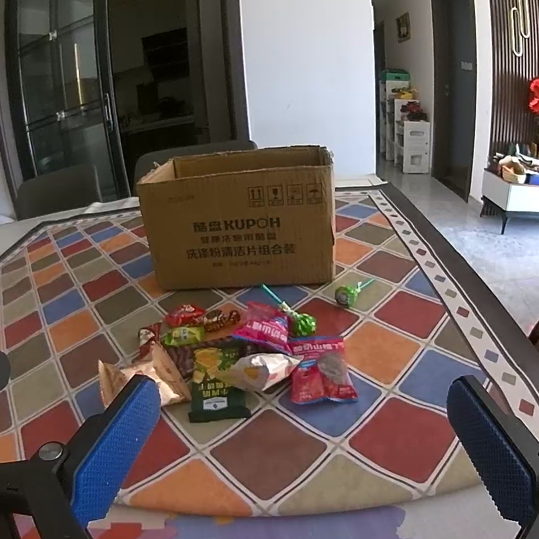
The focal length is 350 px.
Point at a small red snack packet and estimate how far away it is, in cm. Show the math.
Pixel: (322, 374)
Endpoints: (293, 371), (347, 368)
Size in pixels = sqrt((347 - 293)^2 + (371 - 368)^2) = 54 px
True size ≈ 4.7 cm
Depth = focal length * true size / size in pixels = 350 * 4.7 / 54 = 30.5 cm
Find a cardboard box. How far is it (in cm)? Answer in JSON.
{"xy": [234, 219], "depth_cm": 38.9}
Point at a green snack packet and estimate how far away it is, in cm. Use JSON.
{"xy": [215, 400], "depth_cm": 27.0}
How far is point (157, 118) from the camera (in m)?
3.276
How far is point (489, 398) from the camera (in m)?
0.085
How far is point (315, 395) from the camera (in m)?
0.278
